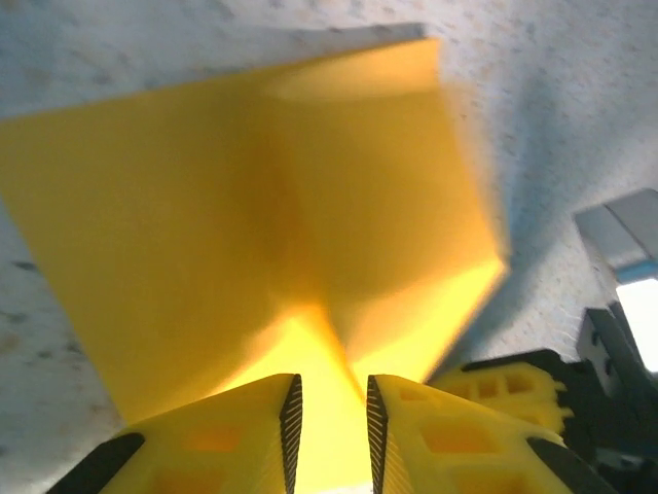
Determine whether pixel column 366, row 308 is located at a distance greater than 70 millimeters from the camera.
Yes
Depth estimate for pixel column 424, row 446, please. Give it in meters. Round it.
Close to 0.06 meters.
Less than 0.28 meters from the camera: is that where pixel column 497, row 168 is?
Yes
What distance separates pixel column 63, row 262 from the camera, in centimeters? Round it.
About 6 centimeters.
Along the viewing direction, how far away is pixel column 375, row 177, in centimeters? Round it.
About 11 centimeters from the camera.
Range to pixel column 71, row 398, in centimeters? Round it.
About 7 centimeters from the camera.
